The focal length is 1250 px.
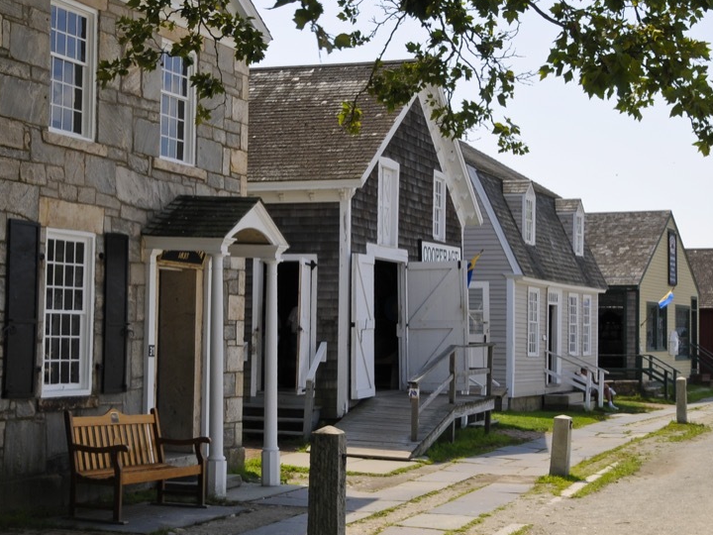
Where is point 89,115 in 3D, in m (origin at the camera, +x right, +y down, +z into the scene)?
(-2.87, -1.64, 13.42)

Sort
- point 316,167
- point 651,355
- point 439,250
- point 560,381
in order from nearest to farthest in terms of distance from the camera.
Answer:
point 316,167 < point 439,250 < point 560,381 < point 651,355

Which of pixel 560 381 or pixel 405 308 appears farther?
pixel 560 381

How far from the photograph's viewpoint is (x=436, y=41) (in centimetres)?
1389

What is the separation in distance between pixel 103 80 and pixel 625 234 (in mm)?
33595

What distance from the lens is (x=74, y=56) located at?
13.3 metres

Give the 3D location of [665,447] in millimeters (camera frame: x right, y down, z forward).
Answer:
(5480, 3181, 22395)

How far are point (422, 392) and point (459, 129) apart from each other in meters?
9.80

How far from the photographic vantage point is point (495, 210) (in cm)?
3077

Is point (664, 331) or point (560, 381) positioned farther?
point (664, 331)

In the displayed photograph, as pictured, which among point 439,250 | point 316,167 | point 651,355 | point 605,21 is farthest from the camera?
point 651,355

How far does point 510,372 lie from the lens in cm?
2999

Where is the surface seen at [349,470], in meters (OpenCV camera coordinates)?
(-0.10, 2.79, 17.35)

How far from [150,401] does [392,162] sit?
1045 centimetres

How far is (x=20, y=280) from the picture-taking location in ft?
40.0

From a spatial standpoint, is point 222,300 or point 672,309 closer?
point 222,300

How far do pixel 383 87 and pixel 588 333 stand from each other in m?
23.9

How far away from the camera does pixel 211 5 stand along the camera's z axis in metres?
12.5

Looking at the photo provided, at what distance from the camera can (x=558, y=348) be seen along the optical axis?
34346mm

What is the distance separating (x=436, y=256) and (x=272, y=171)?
17.6 ft

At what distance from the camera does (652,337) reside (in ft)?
139

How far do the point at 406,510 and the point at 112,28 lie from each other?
20.4 ft

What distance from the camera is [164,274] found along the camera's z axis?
15584mm
